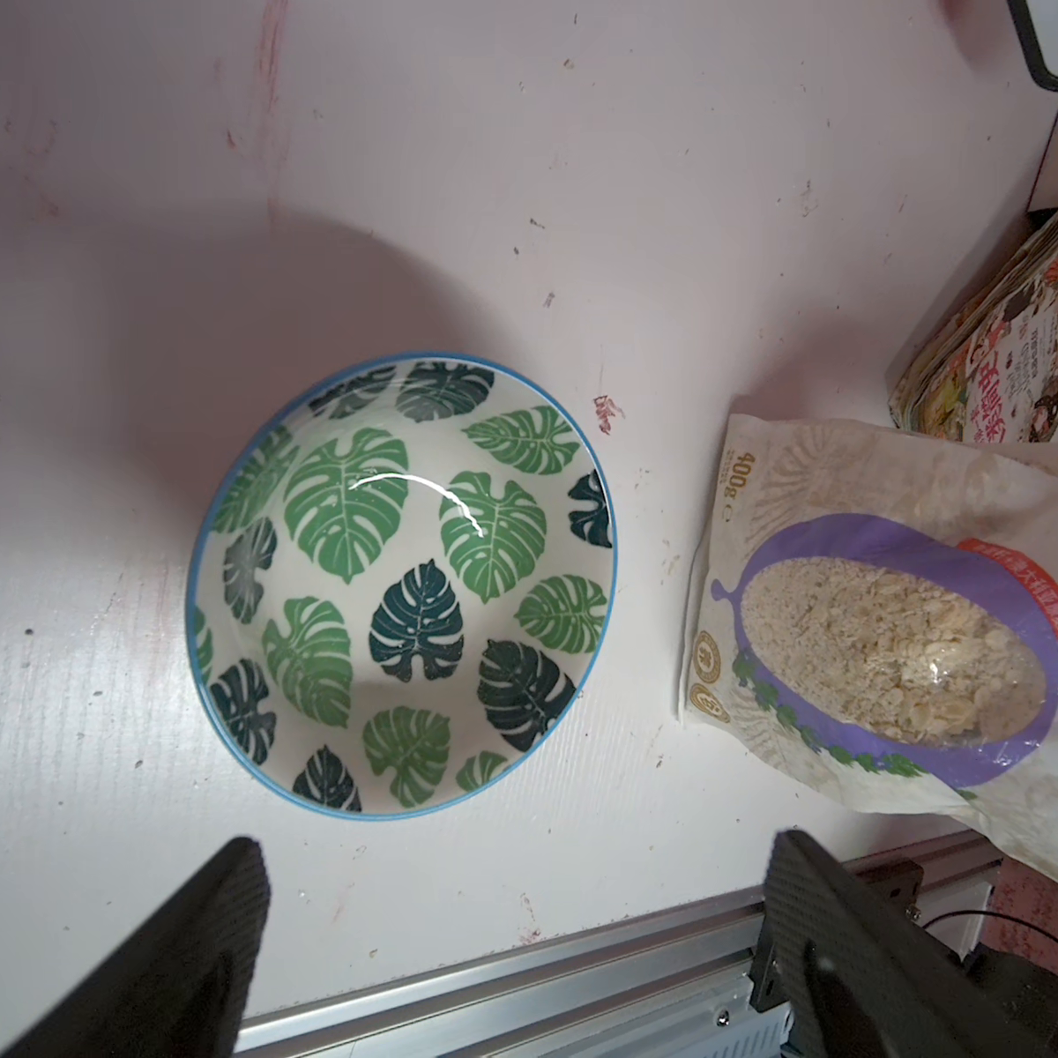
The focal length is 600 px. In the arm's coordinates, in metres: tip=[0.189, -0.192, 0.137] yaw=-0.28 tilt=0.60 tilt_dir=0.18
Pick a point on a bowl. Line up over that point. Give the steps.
Bowl: at (403, 575)
Spot straight below the gripper: (329, 627)
Offset right in the picture ~ 0.026 m
Offset up in the picture ~ 0.012 m
Picture right, in the arm's axes = (cos(yaw), sin(yaw)) = (cos(-0.28), sin(-0.28)) = (0.961, -0.276)
Picture up, in the arm's axes = (-sin(yaw), cos(yaw)) = (0.276, 0.961)
Move = offset right * picture right + offset up * picture up = 0.026 * (0.961, -0.276) + 0.012 * (0.276, 0.961) = (0.028, 0.004) m
Target = tip + move = (0.189, -0.192) + (0.028, 0.004) = (0.217, -0.188) m
Length of the move = sqrt(0.028**2 + 0.004**2) = 0.028 m
Lined up to begin with (within 0.02 m)? 0.028 >= 0.02, so no
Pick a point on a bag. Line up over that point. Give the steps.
Bag: at (1049, 644)
Spot straight below the gripper: (329, 627)
Offset right in the picture ~ 0.188 m
Offset up in the picture ~ -0.004 m
Picture right, in the arm's axes = (cos(yaw), sin(yaw)) = (cos(-0.28), sin(-0.28)) = (0.961, -0.276)
Picture up, in the arm's axes = (-sin(yaw), cos(yaw)) = (0.276, 0.961)
Move = offset right * picture right + offset up * picture up = 0.188 * (0.961, -0.276) + (-0.004) * (0.276, 0.961) = (0.180, -0.056) m
Target = tip + move = (0.189, -0.192) + (0.180, -0.056) = (0.369, -0.248) m
Length of the move = sqrt(0.180**2 + (-0.056)**2) = 0.189 m
Lined up to begin with (within 0.02 m)? 0.189 >= 0.02, so no
